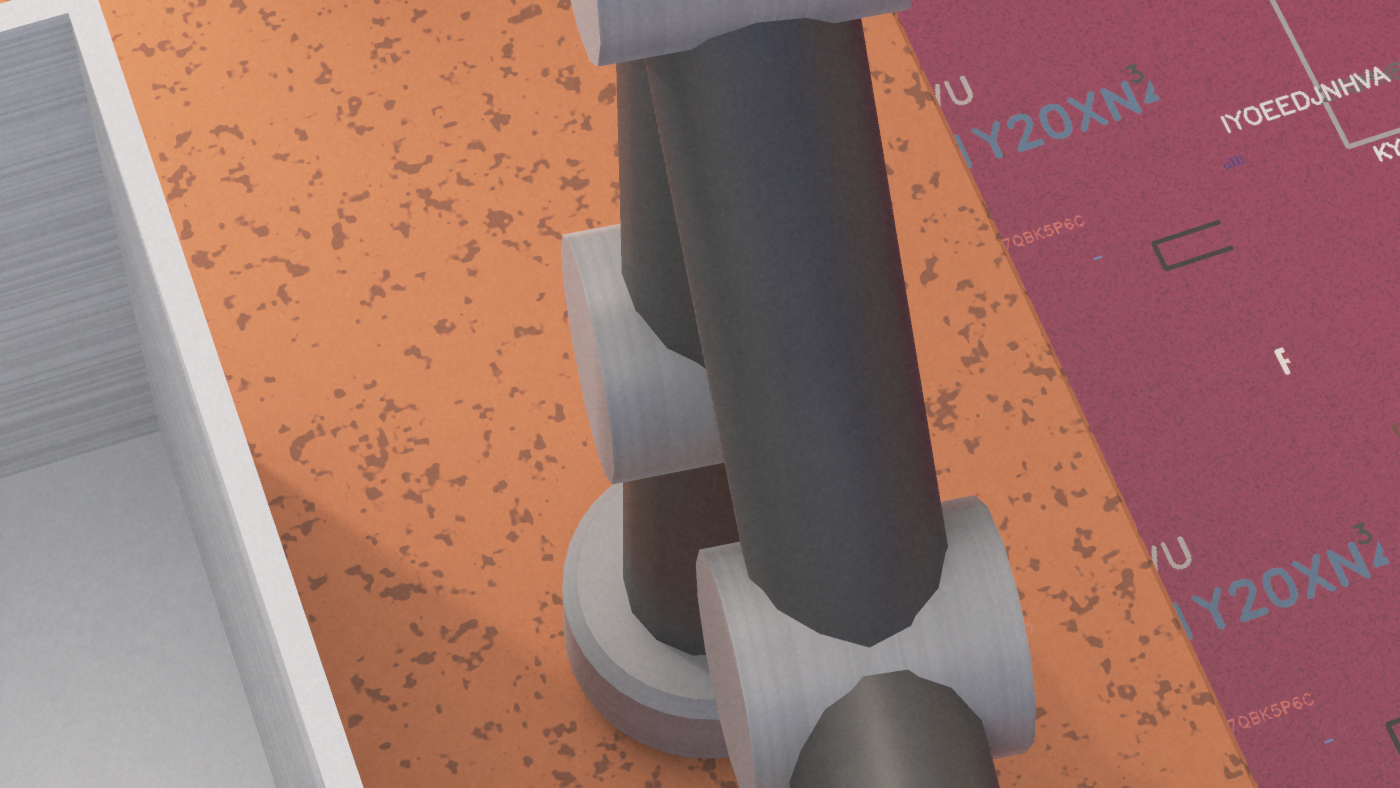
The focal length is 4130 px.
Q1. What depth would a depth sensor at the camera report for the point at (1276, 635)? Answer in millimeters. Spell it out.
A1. one thousand eight hundred thirty millimetres

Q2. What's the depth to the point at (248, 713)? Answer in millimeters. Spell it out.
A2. one thousand one hundred twenty-six millimetres

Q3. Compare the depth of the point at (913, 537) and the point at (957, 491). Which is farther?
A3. the point at (957, 491)

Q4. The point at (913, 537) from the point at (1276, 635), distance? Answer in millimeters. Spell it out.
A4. nine hundred forty millimetres

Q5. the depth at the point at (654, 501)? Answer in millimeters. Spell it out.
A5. one thousand thirty-two millimetres

